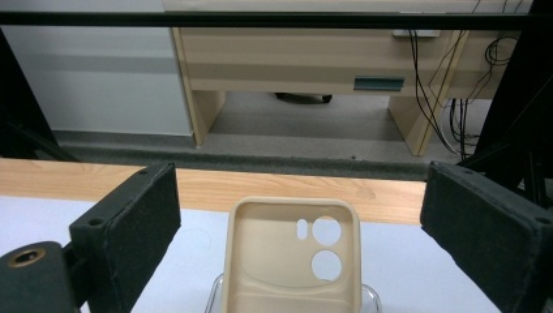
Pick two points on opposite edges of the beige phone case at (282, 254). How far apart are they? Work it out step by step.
True size ≈ 8.2 cm
Endpoints: (226, 254), (360, 254)
Size in the image = 360 - 226 = 134 px
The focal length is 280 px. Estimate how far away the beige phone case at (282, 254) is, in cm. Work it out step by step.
Distance = focal length × true size / size in the image = 280 × 8.2 / 134 = 17.1 cm
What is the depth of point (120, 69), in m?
1.335
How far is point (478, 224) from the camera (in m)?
0.072
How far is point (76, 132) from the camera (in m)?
1.594
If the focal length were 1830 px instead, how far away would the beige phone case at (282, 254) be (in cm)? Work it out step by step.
Distance = focal length × true size / size in the image = 1830 × 8.2 / 134 = 112.0 cm
